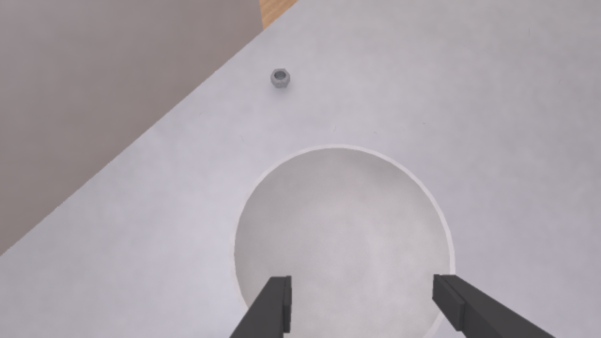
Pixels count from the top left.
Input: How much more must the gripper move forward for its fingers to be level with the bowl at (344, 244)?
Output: about 9.0 cm
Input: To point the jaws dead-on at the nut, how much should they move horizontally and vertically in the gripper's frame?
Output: 4.6 cm left; 11.6 cm up
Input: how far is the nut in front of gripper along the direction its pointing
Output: about 17.2 cm
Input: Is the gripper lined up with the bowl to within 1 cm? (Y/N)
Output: N
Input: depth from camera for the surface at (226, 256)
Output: about 21.3 cm
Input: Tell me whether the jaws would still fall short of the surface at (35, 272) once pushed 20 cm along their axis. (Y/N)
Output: N
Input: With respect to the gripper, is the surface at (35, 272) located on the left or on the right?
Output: left
